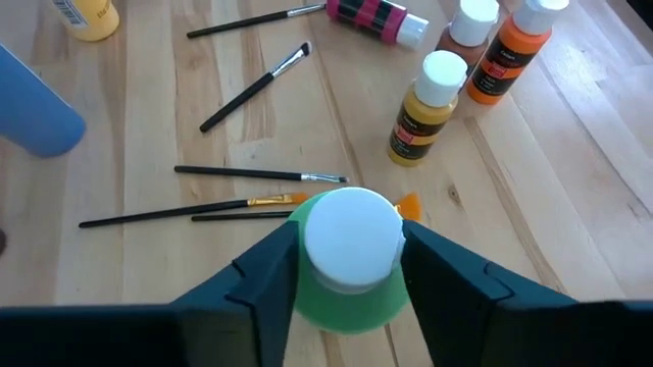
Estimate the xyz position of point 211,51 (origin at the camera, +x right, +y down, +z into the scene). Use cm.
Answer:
(-11.2, -12.8, 32.8)

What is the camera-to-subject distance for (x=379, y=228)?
99mm

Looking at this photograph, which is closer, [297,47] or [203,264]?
[203,264]

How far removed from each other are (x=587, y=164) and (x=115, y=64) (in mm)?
441

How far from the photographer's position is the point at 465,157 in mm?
282

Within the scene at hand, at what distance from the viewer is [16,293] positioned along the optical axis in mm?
233

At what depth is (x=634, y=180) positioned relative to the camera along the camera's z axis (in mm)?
275

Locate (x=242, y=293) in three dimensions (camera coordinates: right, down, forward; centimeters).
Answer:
(-1.5, 2.1, 6.2)

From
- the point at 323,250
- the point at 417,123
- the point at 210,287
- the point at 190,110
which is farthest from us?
the point at 190,110

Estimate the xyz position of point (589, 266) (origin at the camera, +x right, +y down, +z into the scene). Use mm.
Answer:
(198, 65, 245)

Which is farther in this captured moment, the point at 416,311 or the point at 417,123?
the point at 417,123

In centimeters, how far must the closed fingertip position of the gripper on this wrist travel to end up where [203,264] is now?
17.3

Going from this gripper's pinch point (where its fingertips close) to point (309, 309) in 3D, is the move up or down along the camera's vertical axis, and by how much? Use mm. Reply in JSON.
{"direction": "down", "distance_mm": 23}

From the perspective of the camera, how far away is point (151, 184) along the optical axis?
10.58 inches

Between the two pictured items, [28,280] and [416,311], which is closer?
[416,311]

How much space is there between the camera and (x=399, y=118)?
23.9 centimetres

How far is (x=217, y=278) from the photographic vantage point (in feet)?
0.222

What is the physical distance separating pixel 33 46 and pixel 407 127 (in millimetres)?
376

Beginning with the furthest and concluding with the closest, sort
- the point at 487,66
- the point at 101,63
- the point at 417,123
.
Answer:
1. the point at 101,63
2. the point at 487,66
3. the point at 417,123

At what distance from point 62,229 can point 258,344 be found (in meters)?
0.269

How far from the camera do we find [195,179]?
27.1 centimetres

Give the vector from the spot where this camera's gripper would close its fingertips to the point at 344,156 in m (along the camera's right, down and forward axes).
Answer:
(0.006, -0.039, 0.172)

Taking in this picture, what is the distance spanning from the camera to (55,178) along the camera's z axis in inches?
10.61

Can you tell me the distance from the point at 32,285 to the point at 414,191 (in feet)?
0.959

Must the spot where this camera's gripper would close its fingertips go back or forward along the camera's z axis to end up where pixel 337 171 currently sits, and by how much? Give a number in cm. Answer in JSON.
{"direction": "forward", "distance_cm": 16.6}

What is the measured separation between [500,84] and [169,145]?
0.287 m

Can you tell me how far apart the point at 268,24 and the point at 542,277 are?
33.6cm
